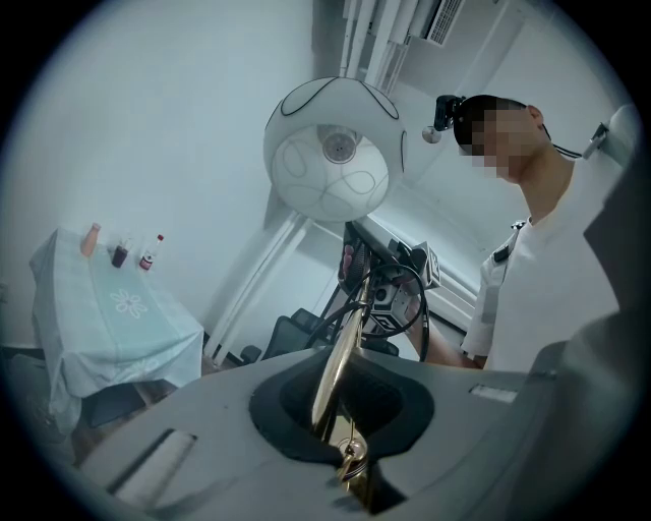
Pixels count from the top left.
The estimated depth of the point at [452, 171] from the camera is 1.54 m.
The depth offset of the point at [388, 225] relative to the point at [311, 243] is -0.48 m.
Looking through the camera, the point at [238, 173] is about 1.05 m away.
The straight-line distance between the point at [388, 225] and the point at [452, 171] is 1.40 m.
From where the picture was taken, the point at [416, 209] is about 1.98 m away.
